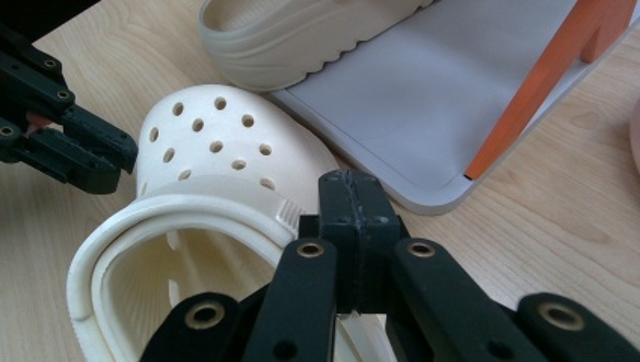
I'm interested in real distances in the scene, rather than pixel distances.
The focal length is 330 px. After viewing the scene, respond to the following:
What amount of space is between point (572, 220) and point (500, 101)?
7.7cm

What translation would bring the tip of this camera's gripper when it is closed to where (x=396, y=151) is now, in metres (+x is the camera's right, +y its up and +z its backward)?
(0.037, 0.026, -0.083)

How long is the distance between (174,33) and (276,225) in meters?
0.329

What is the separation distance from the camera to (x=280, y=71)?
0.751ft

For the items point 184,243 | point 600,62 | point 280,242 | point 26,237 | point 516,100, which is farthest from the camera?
point 26,237

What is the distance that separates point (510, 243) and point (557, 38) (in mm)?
97

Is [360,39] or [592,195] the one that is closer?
[592,195]

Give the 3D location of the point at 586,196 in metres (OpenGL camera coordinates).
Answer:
(0.139, -0.008, -0.169)

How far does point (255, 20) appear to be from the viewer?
0.203 meters

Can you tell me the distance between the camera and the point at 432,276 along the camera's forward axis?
63 mm

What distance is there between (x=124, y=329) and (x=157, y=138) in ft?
0.310

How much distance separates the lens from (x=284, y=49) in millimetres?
218

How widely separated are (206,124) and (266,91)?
3.53 inches

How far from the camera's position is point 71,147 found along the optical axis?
15.9cm

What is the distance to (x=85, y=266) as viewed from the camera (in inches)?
4.06

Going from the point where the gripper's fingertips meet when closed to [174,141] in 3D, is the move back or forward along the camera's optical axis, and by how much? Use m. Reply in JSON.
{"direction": "forward", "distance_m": 0.051}

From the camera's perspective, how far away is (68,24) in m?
0.407

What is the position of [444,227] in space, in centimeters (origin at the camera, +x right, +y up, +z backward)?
(6.9, -2.5, -17.8)

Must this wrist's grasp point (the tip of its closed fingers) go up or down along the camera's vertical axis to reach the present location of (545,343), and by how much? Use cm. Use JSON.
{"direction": "down", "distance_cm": 1.8}

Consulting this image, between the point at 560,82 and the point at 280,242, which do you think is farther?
the point at 560,82

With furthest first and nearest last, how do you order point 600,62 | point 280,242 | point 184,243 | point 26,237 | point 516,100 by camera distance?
point 26,237
point 600,62
point 184,243
point 516,100
point 280,242

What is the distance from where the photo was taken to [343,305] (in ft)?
0.265

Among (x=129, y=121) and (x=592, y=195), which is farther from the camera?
(x=129, y=121)

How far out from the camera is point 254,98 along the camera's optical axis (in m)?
0.181

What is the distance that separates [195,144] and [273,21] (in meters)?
0.100

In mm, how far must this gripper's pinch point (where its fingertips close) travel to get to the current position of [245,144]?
67

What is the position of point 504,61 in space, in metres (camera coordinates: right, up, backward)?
(0.120, 0.078, -0.210)
